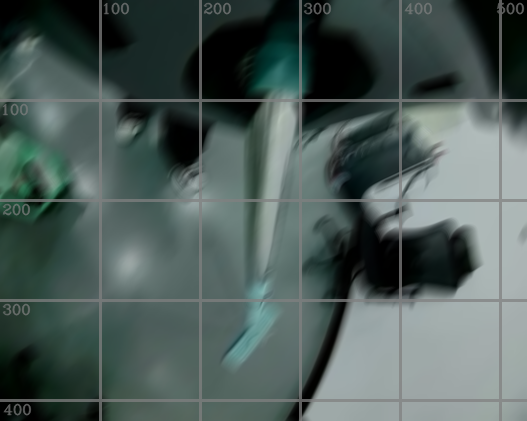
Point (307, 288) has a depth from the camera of 97.8 centimeters.
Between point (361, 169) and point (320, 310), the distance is 141.9 centimeters.
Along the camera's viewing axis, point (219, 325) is 59.3 centimeters out.
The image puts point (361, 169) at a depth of 137.9 centimeters.
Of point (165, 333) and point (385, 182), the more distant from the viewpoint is point (385, 182).
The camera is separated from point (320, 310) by 100.8 centimeters.
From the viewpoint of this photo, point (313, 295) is 100.0 centimeters away.
